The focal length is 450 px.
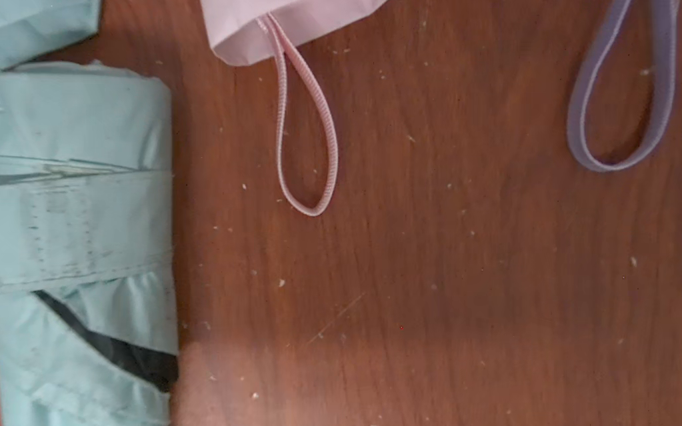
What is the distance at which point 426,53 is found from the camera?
173 millimetres

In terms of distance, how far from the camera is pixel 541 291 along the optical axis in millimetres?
179

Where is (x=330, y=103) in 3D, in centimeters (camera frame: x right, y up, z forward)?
(-0.6, 3.6, 16.8)

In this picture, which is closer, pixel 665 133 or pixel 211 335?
pixel 211 335

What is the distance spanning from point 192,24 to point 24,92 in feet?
0.20

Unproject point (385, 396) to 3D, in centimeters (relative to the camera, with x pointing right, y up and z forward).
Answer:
(1.5, -6.3, 16.7)

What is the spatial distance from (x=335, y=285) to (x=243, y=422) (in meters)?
0.06

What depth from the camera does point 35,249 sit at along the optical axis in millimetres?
120

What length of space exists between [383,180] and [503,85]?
50 millimetres

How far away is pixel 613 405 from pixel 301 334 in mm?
115

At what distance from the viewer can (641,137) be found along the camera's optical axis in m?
0.19

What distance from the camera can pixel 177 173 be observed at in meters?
0.16

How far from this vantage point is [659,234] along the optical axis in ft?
0.62

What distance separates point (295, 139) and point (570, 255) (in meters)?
0.10

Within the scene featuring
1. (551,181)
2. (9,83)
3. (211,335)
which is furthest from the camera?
(551,181)

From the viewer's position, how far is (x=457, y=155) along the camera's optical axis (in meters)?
0.17

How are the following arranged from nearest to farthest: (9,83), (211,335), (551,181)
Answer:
(9,83) < (211,335) < (551,181)

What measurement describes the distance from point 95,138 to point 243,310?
0.07m

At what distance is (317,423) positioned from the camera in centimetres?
16.3

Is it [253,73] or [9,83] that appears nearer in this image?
[9,83]

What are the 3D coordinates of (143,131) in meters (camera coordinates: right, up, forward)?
(-0.061, 0.024, 0.132)

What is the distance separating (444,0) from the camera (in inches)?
6.84

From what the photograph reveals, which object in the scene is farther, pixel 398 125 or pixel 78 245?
pixel 398 125
